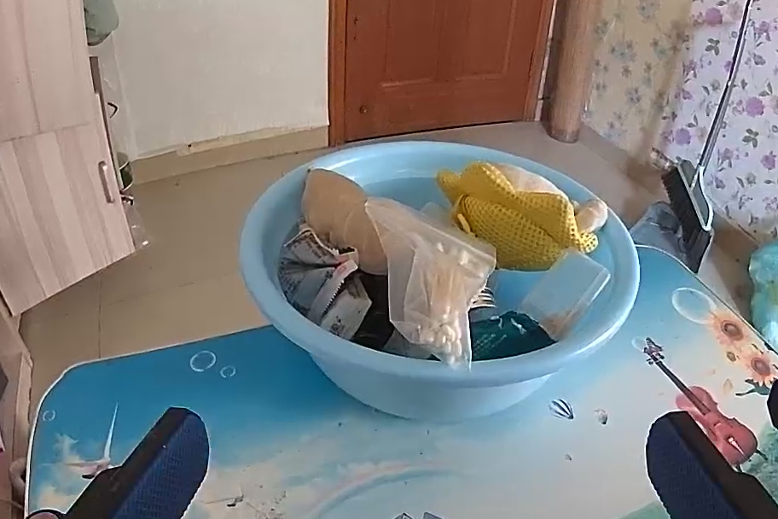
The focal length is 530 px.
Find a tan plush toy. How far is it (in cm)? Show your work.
Pixel: (344, 231)
Opposite edges: (331, 244), (367, 196)
Size in pixels = √((367 − 331)² + (244 − 196)²) = 60 px
Physical size ≈ 3.5 cm
Distance = focal length × physical size ÷ size in pixels = 530 × 3.5 ÷ 60 = 30.9 cm
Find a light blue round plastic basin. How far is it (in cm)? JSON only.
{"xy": [401, 169], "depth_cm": 42.3}
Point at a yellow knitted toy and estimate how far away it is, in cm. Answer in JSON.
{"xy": [529, 227], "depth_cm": 30.3}
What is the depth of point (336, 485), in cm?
28.1
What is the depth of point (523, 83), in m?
2.01
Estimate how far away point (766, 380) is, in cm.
36.1
